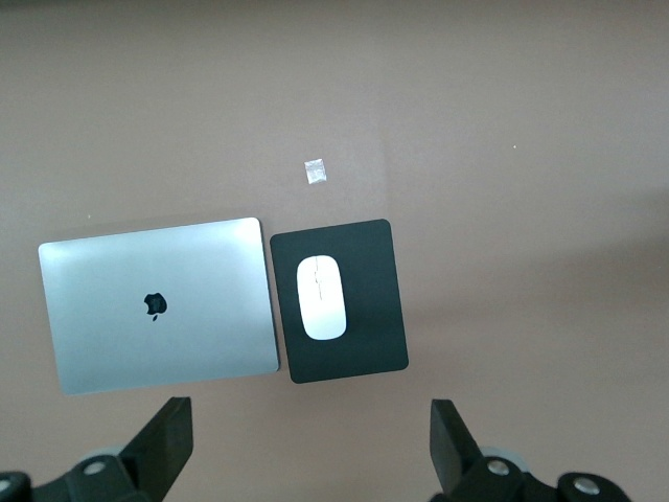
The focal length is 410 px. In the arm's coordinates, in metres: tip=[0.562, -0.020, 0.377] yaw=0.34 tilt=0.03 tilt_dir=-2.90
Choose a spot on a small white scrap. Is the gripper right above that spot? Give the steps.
Small white scrap: at (315, 173)
Going straight down, the gripper lands at: (339, 278)
Error right in the image: about -0.030 m
Error up in the image: about 0.140 m
Image right, in the arm's axes = (cos(yaw), sin(yaw)) = (cos(0.34), sin(0.34)) = (0.943, 0.333)
Image up, in the arm's axes = (-sin(yaw), cos(yaw)) = (-0.333, 0.943)
Move = error right * image right + error up * image up = -0.030 * (0.943, 0.333) + 0.140 * (-0.333, 0.943) = (-0.075, 0.122) m
Goal = tip + move = (0.562, -0.020) + (-0.075, 0.122) = (0.487, 0.102) m
Distance to move = sqrt((-0.075)^2 + 0.122^2) = 0.143 m
Lined up (within 0.02 m)? 0.143 >= 0.02, so no
